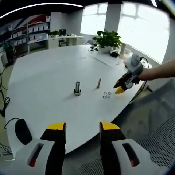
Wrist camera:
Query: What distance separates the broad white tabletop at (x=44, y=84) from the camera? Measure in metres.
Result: 0.391 metres
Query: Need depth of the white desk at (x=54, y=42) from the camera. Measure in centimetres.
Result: 239.2 centimetres
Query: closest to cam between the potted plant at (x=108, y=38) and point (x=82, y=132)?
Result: point (x=82, y=132)
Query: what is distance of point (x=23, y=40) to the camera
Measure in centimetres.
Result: 289.1 centimetres
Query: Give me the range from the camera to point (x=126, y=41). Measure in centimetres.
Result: 205.1 centimetres
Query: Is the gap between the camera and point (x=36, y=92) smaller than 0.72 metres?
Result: yep
